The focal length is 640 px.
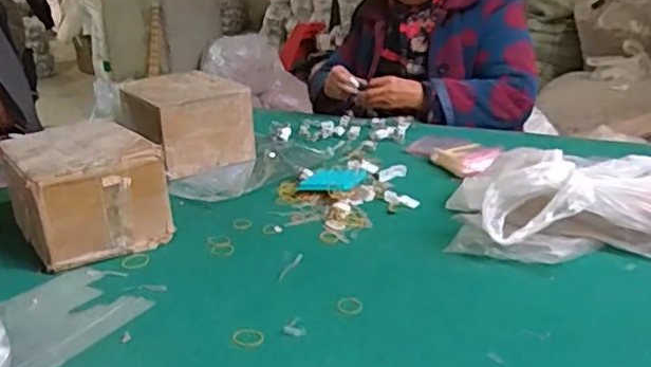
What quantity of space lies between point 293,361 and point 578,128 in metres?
2.272

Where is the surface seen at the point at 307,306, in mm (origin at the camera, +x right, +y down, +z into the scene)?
(-26, 151, 795)

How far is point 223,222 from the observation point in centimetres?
102.7

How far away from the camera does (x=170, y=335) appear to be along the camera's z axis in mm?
731

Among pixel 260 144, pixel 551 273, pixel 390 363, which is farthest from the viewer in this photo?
pixel 260 144

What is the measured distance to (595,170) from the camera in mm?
912

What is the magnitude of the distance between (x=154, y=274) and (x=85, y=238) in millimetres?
124

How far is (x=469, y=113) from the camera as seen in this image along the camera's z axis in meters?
1.500

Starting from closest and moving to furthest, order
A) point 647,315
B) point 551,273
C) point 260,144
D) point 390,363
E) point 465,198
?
point 390,363
point 647,315
point 551,273
point 465,198
point 260,144

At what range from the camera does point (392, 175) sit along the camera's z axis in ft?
3.869

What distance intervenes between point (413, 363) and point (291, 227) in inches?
14.26

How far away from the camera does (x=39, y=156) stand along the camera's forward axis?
3.021 ft

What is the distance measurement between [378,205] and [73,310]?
512 mm

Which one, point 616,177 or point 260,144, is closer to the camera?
point 616,177

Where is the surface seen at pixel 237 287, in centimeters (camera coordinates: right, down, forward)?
(-11.9, 13.7, 83.7)

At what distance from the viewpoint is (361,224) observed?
100.6cm

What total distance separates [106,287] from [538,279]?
0.561 m

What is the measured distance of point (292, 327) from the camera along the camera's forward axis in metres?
0.747

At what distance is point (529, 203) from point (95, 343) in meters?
0.595

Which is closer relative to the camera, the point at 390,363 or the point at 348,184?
the point at 390,363

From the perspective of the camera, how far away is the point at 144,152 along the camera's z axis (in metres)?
0.911

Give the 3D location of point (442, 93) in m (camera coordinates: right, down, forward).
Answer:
(0.251, -0.201, 1.507)

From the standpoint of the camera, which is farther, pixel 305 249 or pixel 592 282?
pixel 305 249
